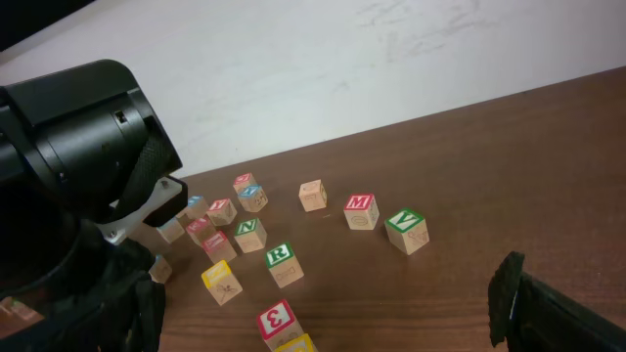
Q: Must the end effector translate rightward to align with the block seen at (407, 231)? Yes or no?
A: yes
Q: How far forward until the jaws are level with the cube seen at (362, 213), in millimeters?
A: 241mm
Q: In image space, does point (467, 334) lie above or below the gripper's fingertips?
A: below
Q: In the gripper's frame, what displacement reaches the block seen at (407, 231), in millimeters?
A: right 93mm, then down 106mm, then forward 187mm
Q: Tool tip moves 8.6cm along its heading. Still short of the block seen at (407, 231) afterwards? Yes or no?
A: yes
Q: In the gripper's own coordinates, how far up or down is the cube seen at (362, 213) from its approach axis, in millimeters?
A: down 120mm
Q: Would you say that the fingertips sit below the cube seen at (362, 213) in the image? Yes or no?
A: yes
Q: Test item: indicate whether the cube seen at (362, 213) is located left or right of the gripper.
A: right
